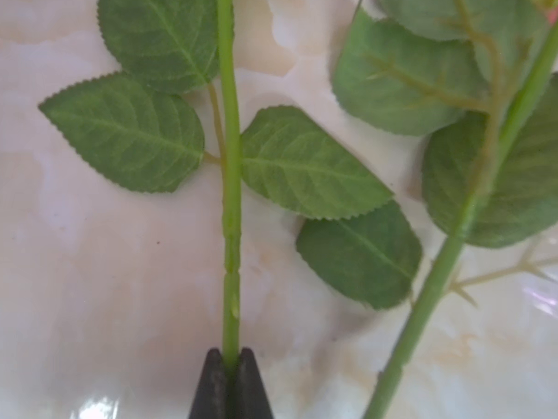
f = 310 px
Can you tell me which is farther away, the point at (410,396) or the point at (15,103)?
the point at (410,396)
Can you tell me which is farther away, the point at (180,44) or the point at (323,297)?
the point at (323,297)
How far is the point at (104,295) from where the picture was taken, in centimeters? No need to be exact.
about 9 cm
